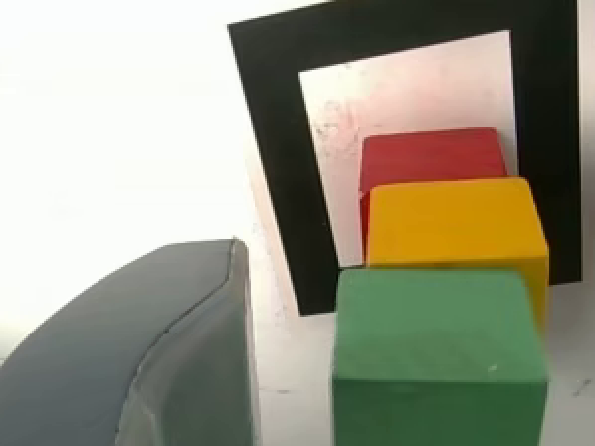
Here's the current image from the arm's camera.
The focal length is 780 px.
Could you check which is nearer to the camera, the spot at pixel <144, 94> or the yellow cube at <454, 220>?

yellow cube at <454, 220>

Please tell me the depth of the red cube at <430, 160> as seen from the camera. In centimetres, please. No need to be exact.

23

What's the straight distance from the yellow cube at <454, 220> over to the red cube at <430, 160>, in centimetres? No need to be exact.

4

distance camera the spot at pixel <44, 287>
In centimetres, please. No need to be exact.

29

